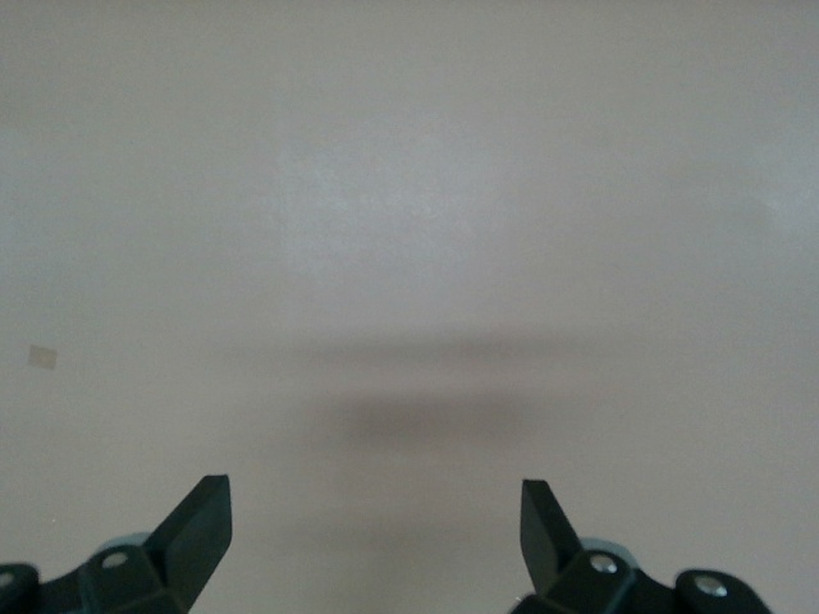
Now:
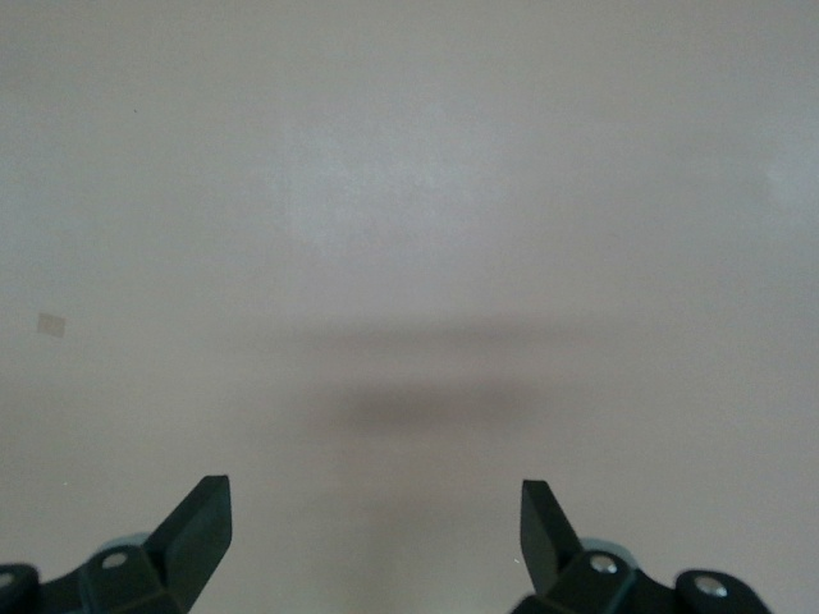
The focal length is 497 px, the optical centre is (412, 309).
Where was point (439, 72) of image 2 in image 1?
[436, 103]
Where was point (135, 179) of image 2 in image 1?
[130, 210]
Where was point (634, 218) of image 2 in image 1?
[633, 247]
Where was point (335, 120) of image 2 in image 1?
[332, 151]
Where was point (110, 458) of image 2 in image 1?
[101, 494]
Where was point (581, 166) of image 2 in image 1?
[580, 196]
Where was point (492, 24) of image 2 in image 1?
[488, 56]
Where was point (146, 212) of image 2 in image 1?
[141, 243]
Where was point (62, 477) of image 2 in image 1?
[50, 514]
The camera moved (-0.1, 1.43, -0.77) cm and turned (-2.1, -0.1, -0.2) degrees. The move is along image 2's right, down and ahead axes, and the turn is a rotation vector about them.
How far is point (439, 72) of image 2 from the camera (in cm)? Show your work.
Same point in image 1: (436, 103)
Lens distortion: small
With the camera's turn undone = (436, 103) rotated by (2.1, 0.1, 0.2) degrees = (438, 81)
Disparity in y = 81 - 72 = 9 px, too small to triangulate
Depth by eye ≈ 53.8 cm
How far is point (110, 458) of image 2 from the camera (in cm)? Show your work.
Same point in image 1: (101, 494)
Lens distortion: small
With the camera's turn undone = (101, 494) rotated by (2.1, 0.1, 0.2) degrees = (106, 472)
Disparity in y = 472 - 458 = 14 px
Pixels from centre = 472 - 309 = 163 px
Depth = (focal length · move down - pixels from centre · move ahead) / disparity = (497 · 1.43 - 163 · (-0.77)) / 14 = (710.71 - (-125.51)) / 14 = 836.22 / 14 = 59.7 cm
